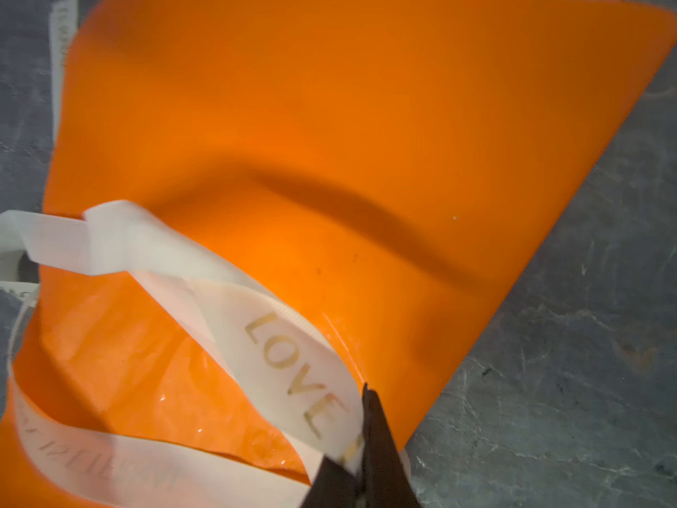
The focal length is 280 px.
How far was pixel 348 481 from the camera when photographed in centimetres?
6.3

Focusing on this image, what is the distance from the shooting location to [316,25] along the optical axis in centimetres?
13.6

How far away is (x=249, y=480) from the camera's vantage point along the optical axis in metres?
0.148

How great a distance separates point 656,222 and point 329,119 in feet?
0.602

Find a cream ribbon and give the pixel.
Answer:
[283,347]

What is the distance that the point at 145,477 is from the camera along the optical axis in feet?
0.503

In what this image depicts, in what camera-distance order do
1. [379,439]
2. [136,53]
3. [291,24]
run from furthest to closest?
[136,53]
[291,24]
[379,439]

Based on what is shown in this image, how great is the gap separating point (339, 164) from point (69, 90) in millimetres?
170

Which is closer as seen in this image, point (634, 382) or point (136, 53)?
point (634, 382)

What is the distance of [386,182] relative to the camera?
13.5 centimetres

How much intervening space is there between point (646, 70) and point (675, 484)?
18.8cm

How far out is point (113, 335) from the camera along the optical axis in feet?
0.553

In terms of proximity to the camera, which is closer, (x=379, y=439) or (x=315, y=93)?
(x=379, y=439)

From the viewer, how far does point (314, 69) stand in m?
0.138

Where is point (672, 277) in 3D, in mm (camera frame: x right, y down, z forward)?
(178, 12, 139)

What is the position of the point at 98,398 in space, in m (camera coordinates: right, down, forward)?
(-0.129, 0.073, 0.168)

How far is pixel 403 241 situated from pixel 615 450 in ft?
0.495

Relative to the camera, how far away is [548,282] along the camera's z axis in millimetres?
152
